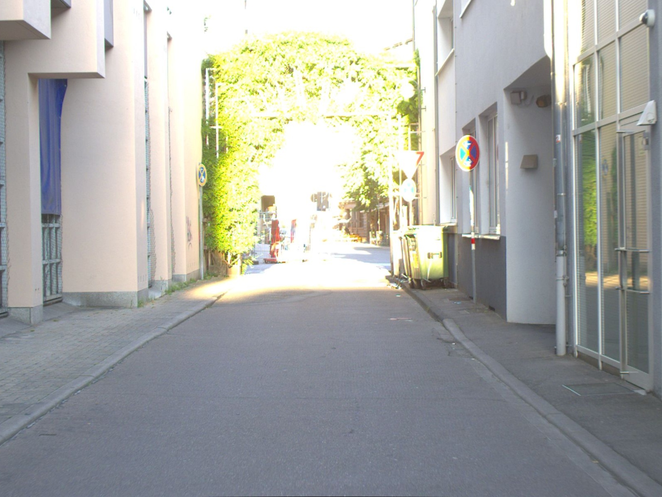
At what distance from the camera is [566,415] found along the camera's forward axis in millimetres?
11596

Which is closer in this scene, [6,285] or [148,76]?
[6,285]

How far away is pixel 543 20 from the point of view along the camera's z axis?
17635mm

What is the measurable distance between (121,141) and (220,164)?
1539 centimetres

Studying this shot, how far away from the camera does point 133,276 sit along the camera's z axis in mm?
24832

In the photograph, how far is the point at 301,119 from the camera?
41.1m

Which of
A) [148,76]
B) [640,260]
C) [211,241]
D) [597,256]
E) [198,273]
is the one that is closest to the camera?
[640,260]

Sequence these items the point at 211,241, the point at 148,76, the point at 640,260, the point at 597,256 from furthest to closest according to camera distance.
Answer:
the point at 211,241
the point at 148,76
the point at 597,256
the point at 640,260

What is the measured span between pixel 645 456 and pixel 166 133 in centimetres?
2154

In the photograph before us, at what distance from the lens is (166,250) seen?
98.5 ft

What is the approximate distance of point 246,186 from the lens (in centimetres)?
4021

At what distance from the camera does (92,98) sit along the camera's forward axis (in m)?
24.8

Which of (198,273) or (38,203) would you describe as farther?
(198,273)

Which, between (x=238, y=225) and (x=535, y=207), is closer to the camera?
(x=535, y=207)

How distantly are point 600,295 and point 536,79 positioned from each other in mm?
4255

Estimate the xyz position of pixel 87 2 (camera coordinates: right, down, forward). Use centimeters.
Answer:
(-350, -351, 2034)

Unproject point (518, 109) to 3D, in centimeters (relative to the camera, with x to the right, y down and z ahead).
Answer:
(270, -199, 2040)

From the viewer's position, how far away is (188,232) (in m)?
34.4

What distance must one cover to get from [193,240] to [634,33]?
2244 centimetres

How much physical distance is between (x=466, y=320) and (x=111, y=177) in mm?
7137

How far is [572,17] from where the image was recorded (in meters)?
15.4

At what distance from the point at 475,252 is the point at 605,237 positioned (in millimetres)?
13408

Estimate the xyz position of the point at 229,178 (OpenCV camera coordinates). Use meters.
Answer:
(-2.89, -1.98, 40.22)
